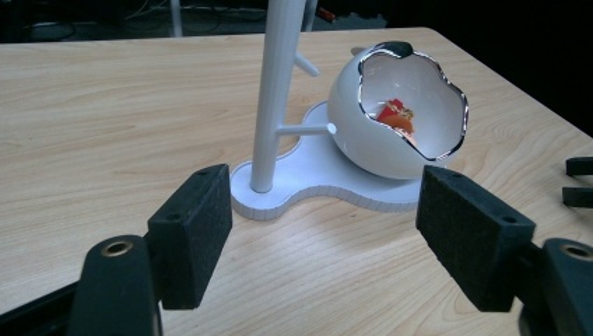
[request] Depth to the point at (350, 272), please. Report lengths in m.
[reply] 0.250 meters.
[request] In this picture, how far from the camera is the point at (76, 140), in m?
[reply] 0.285 meters.
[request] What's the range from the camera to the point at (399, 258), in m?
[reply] 0.268 meters.
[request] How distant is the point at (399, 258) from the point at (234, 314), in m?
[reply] 0.147 meters.
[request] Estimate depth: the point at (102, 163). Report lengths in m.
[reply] 0.274 meters.
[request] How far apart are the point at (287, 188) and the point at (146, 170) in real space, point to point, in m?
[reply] 0.131 meters.
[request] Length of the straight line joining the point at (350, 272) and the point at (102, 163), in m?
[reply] 0.239 meters.
